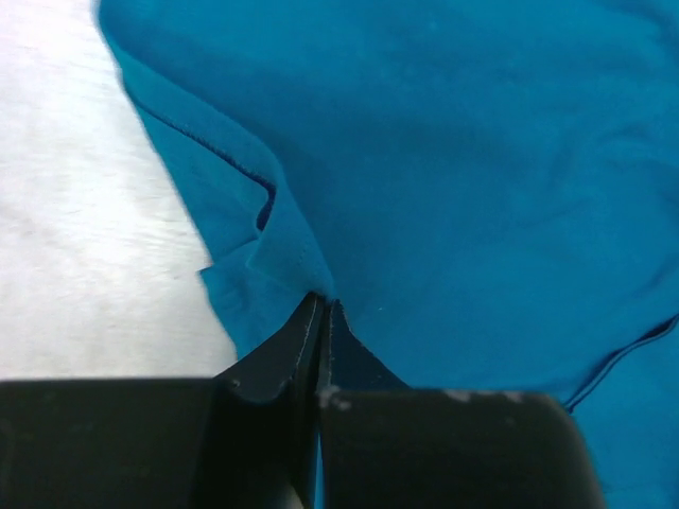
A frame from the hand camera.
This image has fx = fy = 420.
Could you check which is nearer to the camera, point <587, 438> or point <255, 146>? point <255, 146>
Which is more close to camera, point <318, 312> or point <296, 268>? point <318, 312>
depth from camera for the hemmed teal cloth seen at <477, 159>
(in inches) 7.5
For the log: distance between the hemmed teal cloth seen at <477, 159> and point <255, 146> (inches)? 3.9
